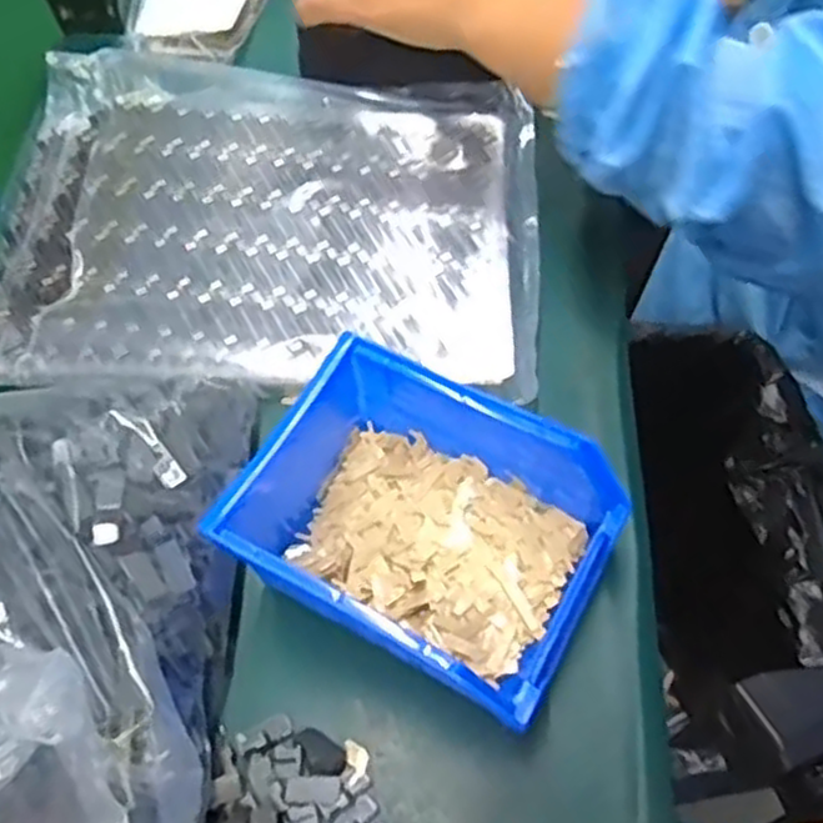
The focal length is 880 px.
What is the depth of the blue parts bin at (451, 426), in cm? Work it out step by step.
Edge pixels: (270, 433), (582, 618)
Actual span ≈ 15.0 cm
Apparent span = √((582 − 270)² + (618 − 433)²) = 363 px
Depth = focal length × actual span ÷ apparent span = 880 × 15.0 ÷ 363 = 36.4 cm
